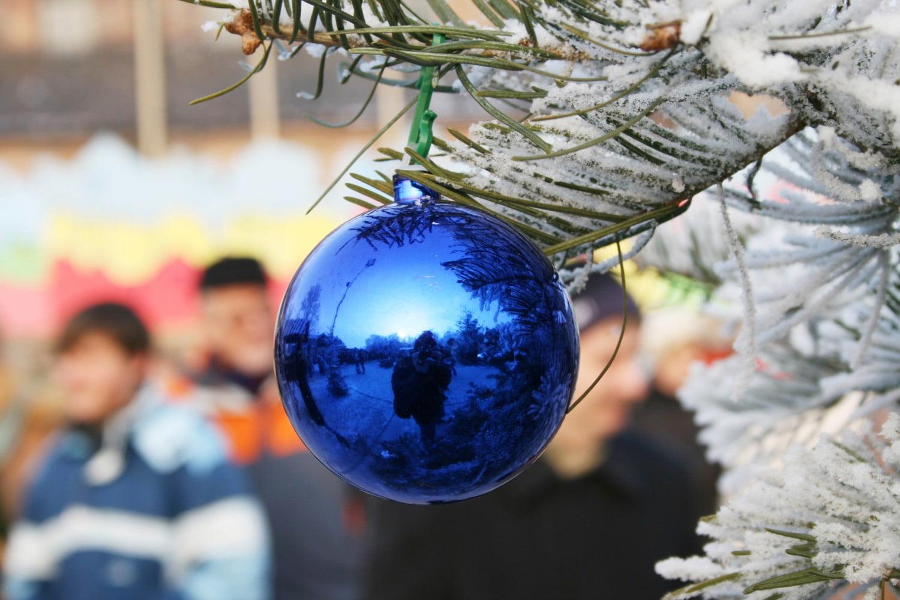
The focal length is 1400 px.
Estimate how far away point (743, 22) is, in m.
0.34
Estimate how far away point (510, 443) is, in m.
0.37
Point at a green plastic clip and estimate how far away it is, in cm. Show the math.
Position in the image: (422, 108)
Edges: (419, 153), (435, 33)
Size in pixels = √((435 - 419)² + (153 - 33)²) = 121 px
Physical size ≈ 3.2 cm
Distance = focal length · physical size / size in pixels = 1400 · 3.2 / 121 = 37.0 cm
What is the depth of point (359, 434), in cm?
36.5
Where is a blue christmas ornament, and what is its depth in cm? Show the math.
Position in the image: (426, 349)
Edges: (402, 179), (446, 500)
Size in pixels = √((446 - 402)² + (500 - 179)²) = 324 px
Physical size ≈ 8.4 cm
Distance = focal length · physical size / size in pixels = 1400 · 8.4 / 324 = 36.3 cm
